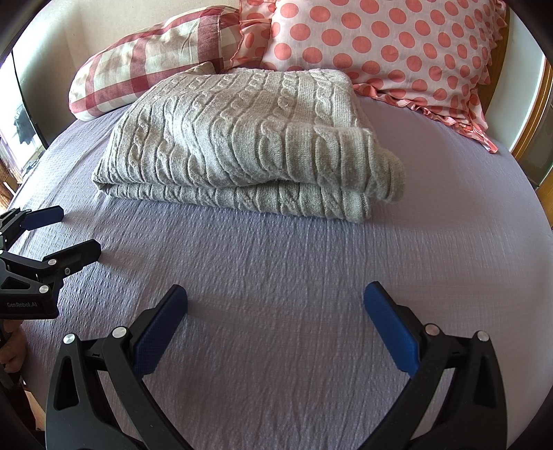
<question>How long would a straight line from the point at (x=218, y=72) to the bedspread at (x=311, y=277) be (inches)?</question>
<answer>12.6</answer>
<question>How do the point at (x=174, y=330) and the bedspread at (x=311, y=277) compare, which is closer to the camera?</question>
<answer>point at (x=174, y=330)</answer>
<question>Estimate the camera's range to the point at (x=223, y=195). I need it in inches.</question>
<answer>5.3</answer>
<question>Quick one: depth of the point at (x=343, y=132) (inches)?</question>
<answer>3.7</answer>
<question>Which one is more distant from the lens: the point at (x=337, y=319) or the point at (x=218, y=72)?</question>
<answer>point at (x=218, y=72)</answer>
